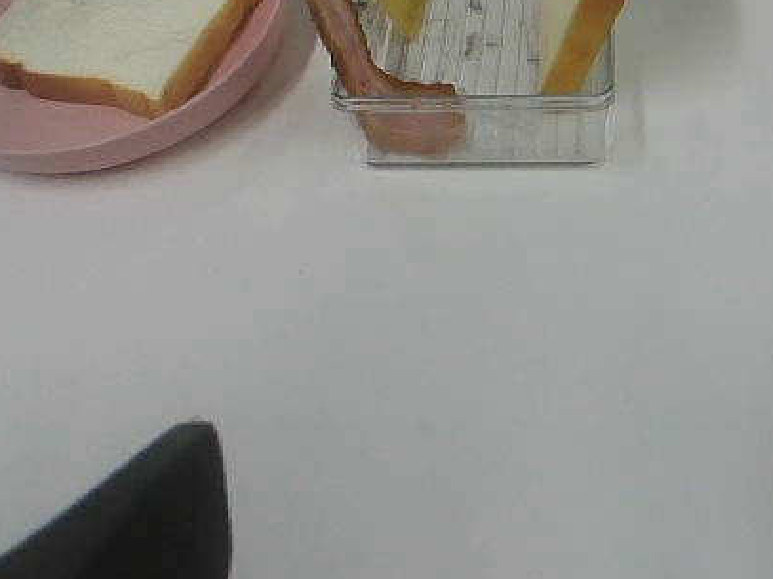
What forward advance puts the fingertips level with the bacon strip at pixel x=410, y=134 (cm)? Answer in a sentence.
Counting only the direction the gripper points, the bacon strip at pixel x=410, y=134 is ahead of the jaw tips by 34.6cm.
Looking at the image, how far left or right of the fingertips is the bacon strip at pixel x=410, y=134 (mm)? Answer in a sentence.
The lateral move that lines the hand up with the bacon strip at pixel x=410, y=134 is 35mm left.
